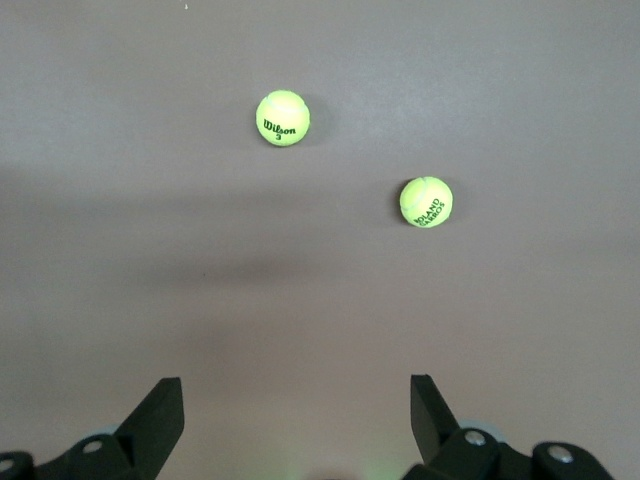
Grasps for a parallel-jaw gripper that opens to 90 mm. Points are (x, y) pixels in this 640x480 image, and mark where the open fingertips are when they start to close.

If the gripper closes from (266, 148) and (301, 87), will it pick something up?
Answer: Yes

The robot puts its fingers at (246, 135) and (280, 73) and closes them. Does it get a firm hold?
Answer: No

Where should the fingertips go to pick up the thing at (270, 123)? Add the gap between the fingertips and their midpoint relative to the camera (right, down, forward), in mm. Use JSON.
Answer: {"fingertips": [[269, 150], [299, 86]], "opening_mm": 88, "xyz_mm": [-49, -158, 498]}

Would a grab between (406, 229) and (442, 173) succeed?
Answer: Yes

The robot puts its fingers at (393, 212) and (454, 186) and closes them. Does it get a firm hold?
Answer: Yes

